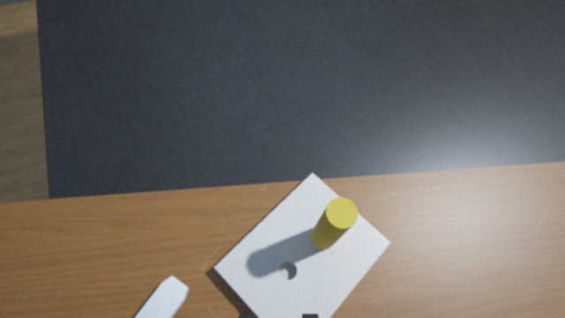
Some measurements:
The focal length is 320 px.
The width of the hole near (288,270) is 1.1 centimeters.
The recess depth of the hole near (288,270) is 0.7 centimeters.
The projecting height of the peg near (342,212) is 5.4 centimeters.
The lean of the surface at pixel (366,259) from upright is 90°.
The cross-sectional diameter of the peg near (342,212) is 1.6 centimeters.
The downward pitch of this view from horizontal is 64°.
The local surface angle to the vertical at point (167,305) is 90°.
